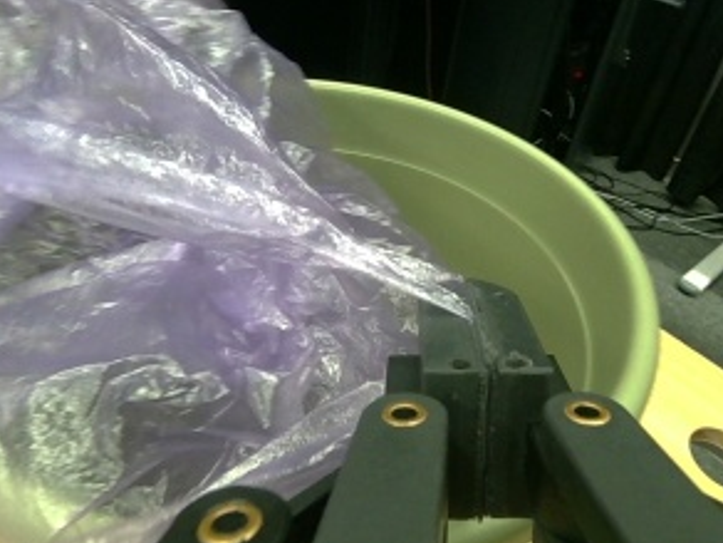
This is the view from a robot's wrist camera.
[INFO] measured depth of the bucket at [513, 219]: 23.3 cm
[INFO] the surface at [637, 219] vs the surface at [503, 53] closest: the surface at [503, 53]
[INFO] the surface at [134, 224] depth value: 14.3 cm
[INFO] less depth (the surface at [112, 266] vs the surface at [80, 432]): the surface at [80, 432]
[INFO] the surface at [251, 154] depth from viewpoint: 16.7 cm
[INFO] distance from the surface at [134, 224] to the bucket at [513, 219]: 15.4 cm
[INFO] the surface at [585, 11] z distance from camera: 153.2 cm
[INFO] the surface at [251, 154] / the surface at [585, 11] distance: 169.5 cm
